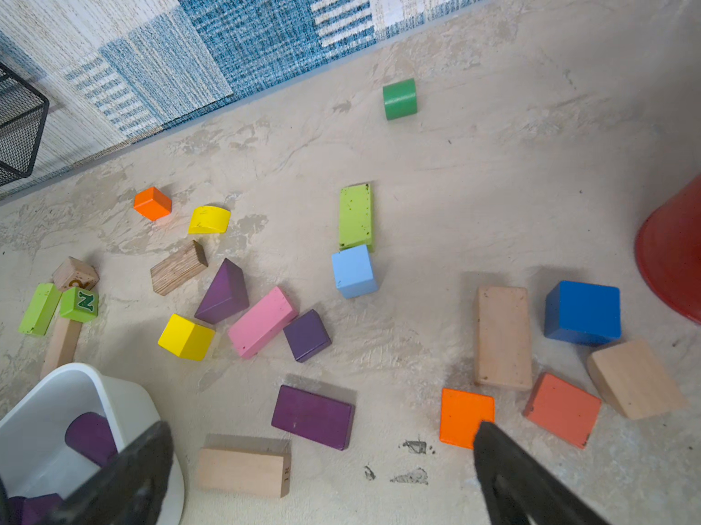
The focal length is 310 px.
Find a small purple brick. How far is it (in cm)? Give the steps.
Position in the image: (312, 416)
Edges: (275, 406), (351, 429)
Size in the image = sqrt((351 - 275)^2 + (429 - 406)^2) = 79 px
Real size ≈ 6.2 cm
Distance from the camera = focal length * real size / size in the image = 310 * 6.2 / 79 = 24.3 cm
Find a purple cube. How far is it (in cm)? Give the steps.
Position in the image: (309, 340)
Edges: (296, 319), (316, 353)
Size in the image = sqrt((316 - 296)^2 + (353 - 319)^2) = 39 px
Real size ≈ 3.2 cm
Distance from the camera = focal length * real size / size in the image = 310 * 3.2 / 39 = 25.4 cm
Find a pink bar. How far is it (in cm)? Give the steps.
Position in the image: (272, 313)
Edges: (234, 347), (288, 300)
Size in the image = sqrt((288 - 234)^2 + (347 - 300)^2) = 72 px
Real size ≈ 6.2 cm
Distance from the camera = focal length * real size / size in the image = 310 * 6.2 / 72 = 26.7 cm
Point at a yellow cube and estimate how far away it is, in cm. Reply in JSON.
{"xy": [187, 338], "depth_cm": 27.6}
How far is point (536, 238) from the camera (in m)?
0.239
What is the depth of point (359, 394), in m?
0.241
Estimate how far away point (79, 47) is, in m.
0.391
